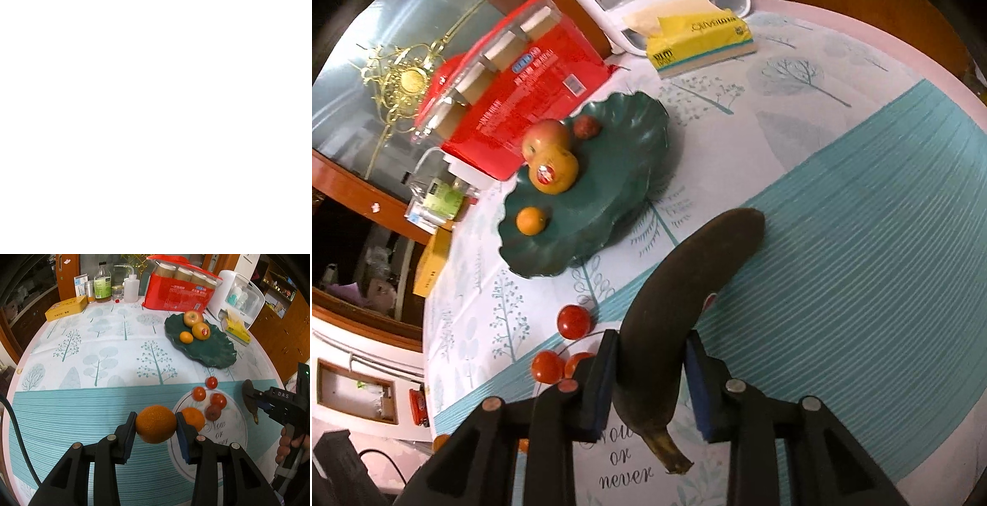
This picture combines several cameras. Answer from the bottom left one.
Input: How far into the scene is the tablecloth near (77, 409), counting from the camera (millimetres)? Roughly is fine. Reply in plain English.
Output: I'd estimate 178 mm.
Input: is the point at (204, 372) further away than 100 mm from cam
Return a boolean.
Output: True
Input: distance camera the white plate near (238, 409)
In millimetres, please. Roughly is fine. Reply in plain English.
Output: I'd say 232 mm.
Input: depth from camera for the small orange near (186, 337)
In millimetres, please. Roughly is fine. Reply in plain English.
Output: Approximately 282 mm.
Input: Next: depth of the apple near (192, 318) minus depth of the point at (142, 377). In millimetres, please. Roughly is fine. Reply in plain English.
Output: Roughly 79 mm farther from the camera.
Input: Need depth of the stickered orange-yellow fruit near (201, 331) from the camera. In millimetres, please. Roughly is fine. Reply in plain English.
Output: I'd estimate 284 mm.
Input: Let me know whether the green leaf-shaped dish near (213, 351) is farther from the camera than 100 mm. Return a boolean.
Output: True
